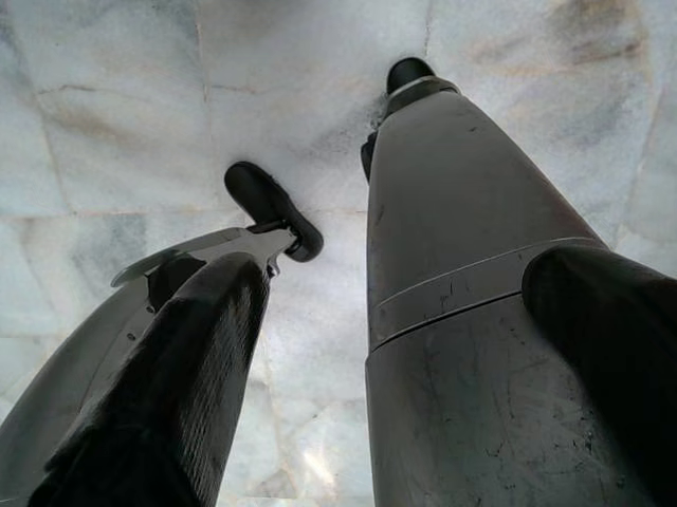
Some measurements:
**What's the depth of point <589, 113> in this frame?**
59.2 centimeters

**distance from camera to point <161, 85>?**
61.4 centimeters

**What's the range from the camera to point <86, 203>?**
70.4 centimeters

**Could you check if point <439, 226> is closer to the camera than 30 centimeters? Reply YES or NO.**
YES

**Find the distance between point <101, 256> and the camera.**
74.5 centimeters

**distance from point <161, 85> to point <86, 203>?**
24.7 centimeters

